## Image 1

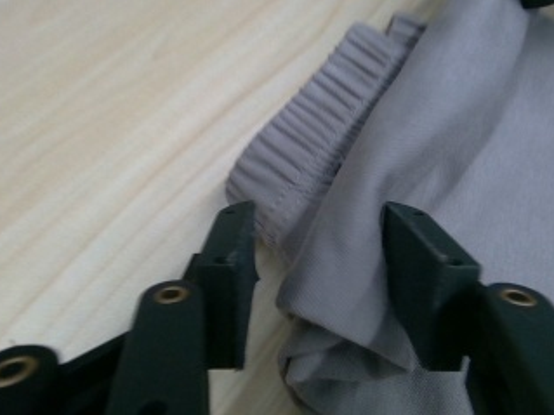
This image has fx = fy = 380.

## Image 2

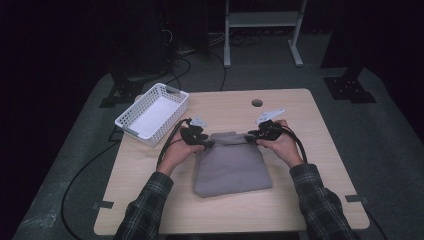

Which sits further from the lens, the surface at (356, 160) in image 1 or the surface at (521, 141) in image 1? surface at (521, 141) in image 1
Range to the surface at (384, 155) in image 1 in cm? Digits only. 10.7
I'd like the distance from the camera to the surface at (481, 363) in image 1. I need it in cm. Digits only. 6.7
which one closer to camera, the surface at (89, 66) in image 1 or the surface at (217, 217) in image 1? surface at (217, 217) in image 1
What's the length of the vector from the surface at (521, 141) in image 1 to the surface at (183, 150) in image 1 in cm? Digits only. 14.8
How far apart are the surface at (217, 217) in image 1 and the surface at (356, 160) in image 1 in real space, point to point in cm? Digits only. 4.4
